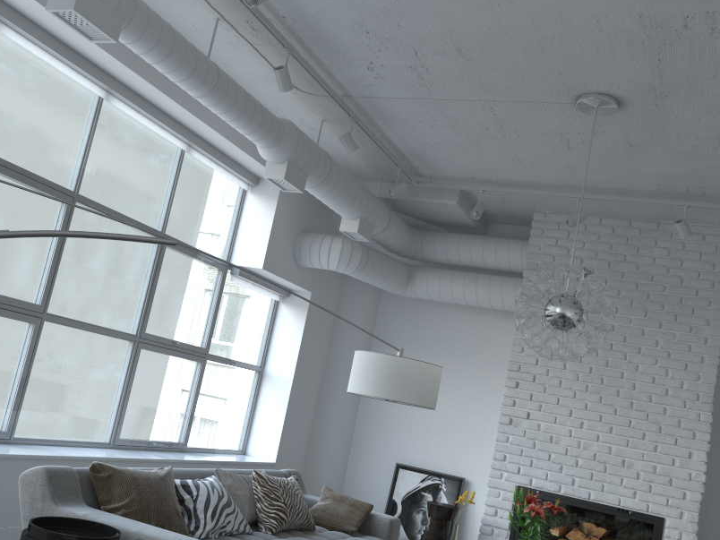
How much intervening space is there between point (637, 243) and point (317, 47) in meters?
3.39

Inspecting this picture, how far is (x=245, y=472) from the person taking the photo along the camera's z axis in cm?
508

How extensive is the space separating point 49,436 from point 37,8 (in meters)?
19.4

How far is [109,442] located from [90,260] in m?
18.4

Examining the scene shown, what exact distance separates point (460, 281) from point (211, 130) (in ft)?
9.00

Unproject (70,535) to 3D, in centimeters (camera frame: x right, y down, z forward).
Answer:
(-108, 99, 296)

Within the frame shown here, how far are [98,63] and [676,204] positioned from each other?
4163 mm

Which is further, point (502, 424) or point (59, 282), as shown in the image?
point (59, 282)

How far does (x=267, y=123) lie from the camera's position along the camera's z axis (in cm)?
503

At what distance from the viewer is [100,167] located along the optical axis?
75.6ft

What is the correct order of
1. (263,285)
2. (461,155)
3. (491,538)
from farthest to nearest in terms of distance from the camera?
(263,285)
(491,538)
(461,155)

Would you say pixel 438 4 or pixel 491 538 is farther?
pixel 491 538

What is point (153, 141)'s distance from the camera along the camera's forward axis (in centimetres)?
2470

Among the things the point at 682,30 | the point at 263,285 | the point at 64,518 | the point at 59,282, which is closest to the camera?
the point at 64,518

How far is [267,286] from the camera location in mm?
7068

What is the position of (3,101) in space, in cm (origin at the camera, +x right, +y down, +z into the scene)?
(-891, -420, 2011)

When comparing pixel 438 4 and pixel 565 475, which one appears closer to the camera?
pixel 438 4

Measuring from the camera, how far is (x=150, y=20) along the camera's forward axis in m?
3.96

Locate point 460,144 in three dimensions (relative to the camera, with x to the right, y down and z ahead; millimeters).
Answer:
(740, -919, 5831)

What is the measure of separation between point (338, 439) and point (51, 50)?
4501 millimetres

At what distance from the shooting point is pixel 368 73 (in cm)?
495

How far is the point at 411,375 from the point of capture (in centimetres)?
359

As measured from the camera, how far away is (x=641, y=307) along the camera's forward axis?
650 centimetres
